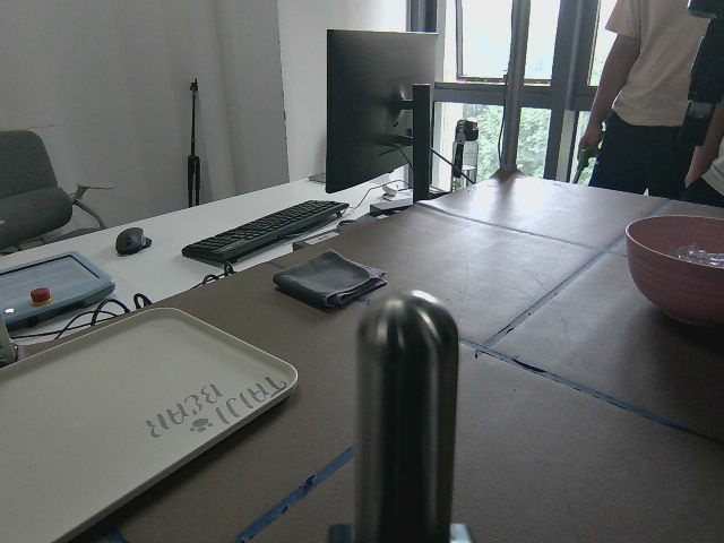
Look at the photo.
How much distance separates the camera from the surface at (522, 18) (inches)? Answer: Roughly 47.6 in
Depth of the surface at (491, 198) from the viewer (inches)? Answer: Roughly 46.4 in
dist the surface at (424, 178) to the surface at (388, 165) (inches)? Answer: Roughly 3.7 in
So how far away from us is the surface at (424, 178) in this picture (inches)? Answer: Roughly 50.5 in
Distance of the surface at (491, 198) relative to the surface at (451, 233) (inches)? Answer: Roughly 10.4 in
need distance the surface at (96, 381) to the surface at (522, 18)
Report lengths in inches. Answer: Roughly 45.6 in
